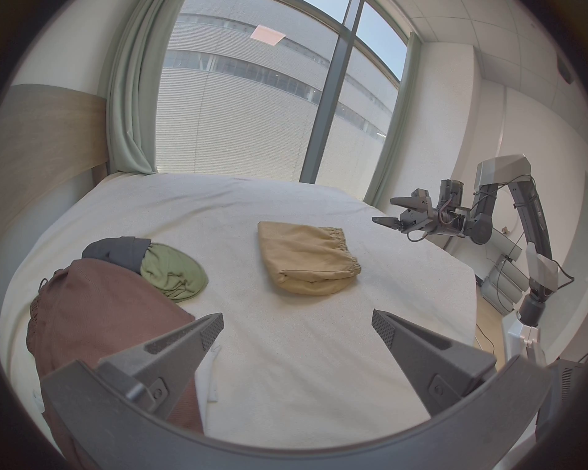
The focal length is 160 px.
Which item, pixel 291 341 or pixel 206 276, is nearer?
pixel 291 341

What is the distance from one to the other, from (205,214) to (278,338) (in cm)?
43.8

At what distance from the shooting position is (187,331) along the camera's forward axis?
62mm

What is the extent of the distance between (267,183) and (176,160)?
0.722 m

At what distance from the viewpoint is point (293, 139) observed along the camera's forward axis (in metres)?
1.312

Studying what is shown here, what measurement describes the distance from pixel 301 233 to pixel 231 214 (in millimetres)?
259

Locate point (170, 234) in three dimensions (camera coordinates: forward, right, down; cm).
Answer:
(34.8, -31.5, -0.2)

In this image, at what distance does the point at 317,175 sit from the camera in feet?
4.960

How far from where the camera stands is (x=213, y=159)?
1087 mm

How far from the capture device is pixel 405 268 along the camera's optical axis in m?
0.497

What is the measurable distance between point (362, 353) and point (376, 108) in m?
2.215

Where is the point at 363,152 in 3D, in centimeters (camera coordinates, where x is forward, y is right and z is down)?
(164.9, 80.6, -96.0)

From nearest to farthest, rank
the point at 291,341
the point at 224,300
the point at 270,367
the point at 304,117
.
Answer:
the point at 270,367
the point at 291,341
the point at 224,300
the point at 304,117

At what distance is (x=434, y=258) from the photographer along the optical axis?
64.4cm

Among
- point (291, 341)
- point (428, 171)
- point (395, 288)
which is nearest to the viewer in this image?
point (291, 341)

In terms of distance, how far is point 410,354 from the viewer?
0.162 feet

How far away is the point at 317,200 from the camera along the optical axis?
3.138ft

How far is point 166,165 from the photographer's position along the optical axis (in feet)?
3.029

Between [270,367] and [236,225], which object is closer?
[270,367]

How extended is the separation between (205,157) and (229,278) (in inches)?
45.25

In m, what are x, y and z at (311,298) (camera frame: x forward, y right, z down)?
(0.309, 0.035, 0.128)

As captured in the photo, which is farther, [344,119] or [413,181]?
[413,181]

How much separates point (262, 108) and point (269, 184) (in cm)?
66.4
